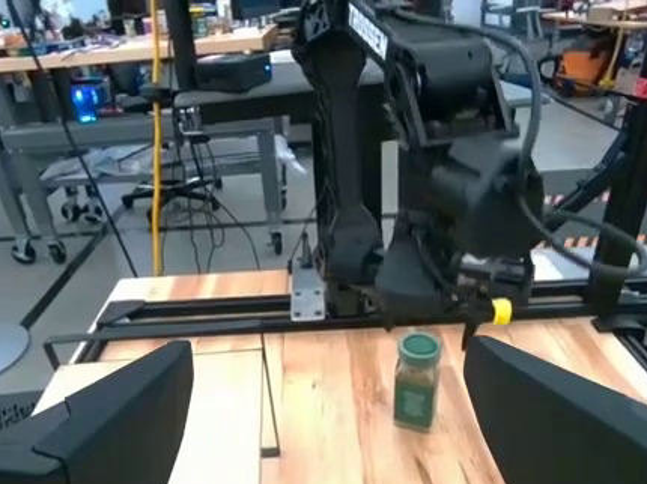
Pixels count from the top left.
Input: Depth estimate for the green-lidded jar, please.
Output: Approximately 51.5 centimeters
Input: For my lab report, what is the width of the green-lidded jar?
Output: Approximately 4.2 centimeters
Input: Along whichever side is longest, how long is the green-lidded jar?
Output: Approximately 11.2 centimeters
